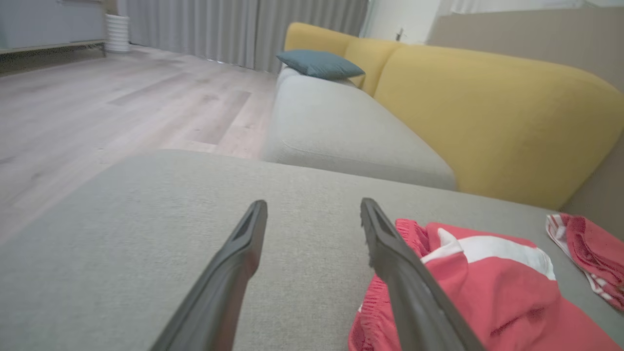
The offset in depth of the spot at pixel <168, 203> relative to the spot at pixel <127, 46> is -89 in.
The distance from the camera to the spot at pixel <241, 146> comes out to 50 in.
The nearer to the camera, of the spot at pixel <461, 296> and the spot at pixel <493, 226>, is the spot at pixel <461, 296>.
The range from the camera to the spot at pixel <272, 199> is 13 in.
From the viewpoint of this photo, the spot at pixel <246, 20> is 121 in away.
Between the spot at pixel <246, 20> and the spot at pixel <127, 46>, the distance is 57 in.
